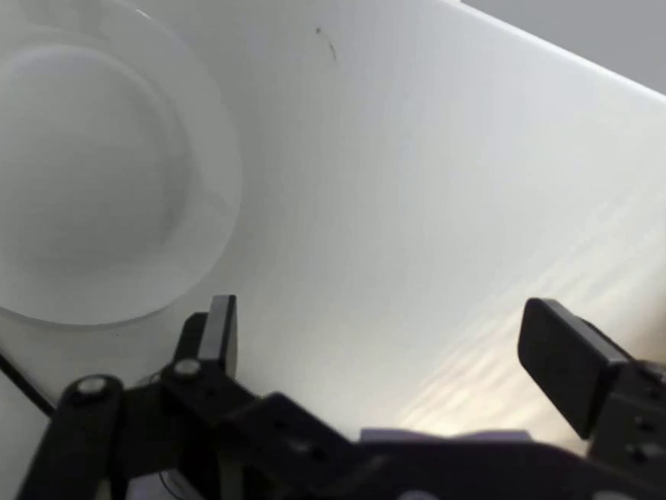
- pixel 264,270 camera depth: 330mm
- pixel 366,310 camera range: 355mm
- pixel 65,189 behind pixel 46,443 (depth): 198mm
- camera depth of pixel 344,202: 319mm
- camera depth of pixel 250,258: 325mm
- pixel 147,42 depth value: 261mm
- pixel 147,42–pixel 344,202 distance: 141mm
